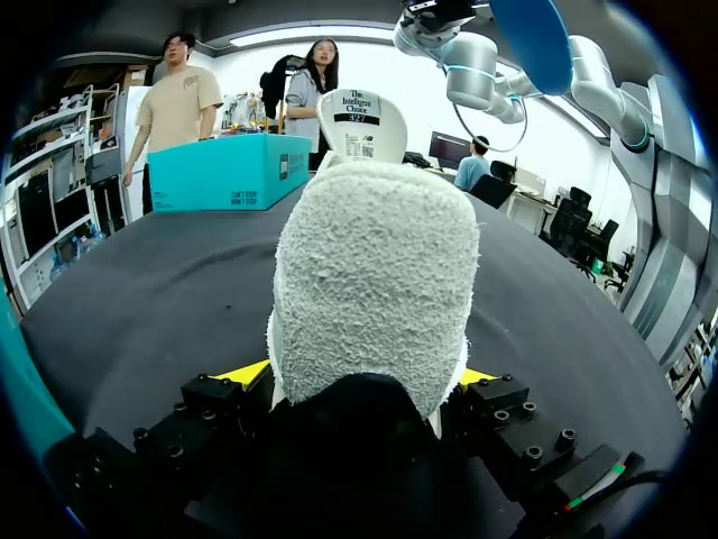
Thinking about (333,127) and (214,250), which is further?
(214,250)

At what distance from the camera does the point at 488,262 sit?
302 mm

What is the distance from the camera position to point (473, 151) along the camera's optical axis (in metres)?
1.964

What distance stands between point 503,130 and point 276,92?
3.004 meters

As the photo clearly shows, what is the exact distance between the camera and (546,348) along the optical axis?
0.518 feet

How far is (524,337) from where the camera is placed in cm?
17.2

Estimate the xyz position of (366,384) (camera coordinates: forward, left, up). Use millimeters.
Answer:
(58, -2, -29)

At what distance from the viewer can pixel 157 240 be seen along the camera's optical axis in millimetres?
257

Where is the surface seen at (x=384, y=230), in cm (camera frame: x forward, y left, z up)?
(5.2, -0.6, 1.0)

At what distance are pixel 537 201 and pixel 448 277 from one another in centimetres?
360.8

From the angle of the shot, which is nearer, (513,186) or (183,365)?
(183,365)

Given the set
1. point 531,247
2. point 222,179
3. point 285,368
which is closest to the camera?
point 285,368

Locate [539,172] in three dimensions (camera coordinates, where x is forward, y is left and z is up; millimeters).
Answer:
(2703, -2929, 1654)

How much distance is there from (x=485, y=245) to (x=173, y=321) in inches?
17.16

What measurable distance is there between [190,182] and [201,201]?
4.8 centimetres

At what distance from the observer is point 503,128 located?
2444mm

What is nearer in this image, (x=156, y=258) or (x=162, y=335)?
(x=162, y=335)

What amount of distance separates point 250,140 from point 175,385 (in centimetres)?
36.7

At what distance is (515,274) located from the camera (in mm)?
280

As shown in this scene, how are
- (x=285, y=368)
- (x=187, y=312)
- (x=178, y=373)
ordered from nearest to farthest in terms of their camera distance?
1. (x=285, y=368)
2. (x=178, y=373)
3. (x=187, y=312)

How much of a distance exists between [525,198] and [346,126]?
11.337 ft

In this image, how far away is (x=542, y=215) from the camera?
102.52 inches

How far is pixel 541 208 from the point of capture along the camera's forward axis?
8.931 feet
